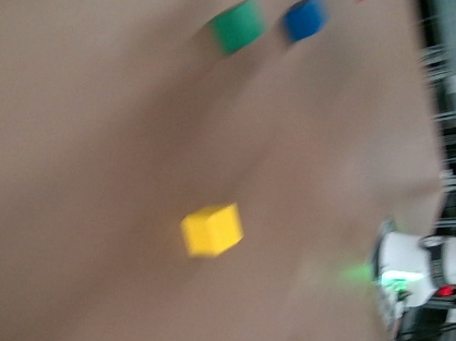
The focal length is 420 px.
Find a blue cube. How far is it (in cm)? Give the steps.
Pixel: (306, 16)
Opposite edges: (285, 27), (325, 9)
Size in the image = √((325 − 285)² + (27 − 9)²) = 44 px
Real size ≈ 7.5 cm
Distance = focal length × real size ÷ size in the image = 420 × 7.5 ÷ 44 = 71.6 cm
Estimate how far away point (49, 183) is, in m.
0.427
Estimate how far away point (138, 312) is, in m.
0.504
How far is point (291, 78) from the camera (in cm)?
79.5
